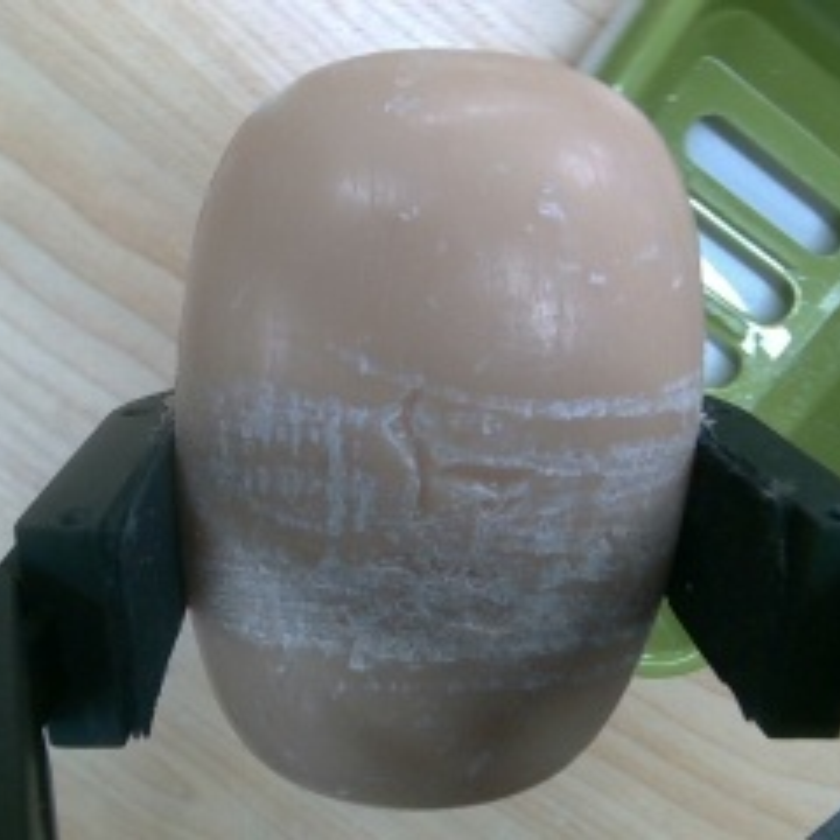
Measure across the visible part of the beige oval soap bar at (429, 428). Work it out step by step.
Actual span: about 5.4 cm
Edges: (175, 417), (689, 441)
Span in the image = sqrt((689 - 175)^2 + (441 - 417)^2) = 515 px
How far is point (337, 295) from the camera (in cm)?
6.9
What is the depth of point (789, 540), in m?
0.071
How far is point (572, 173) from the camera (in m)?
0.069
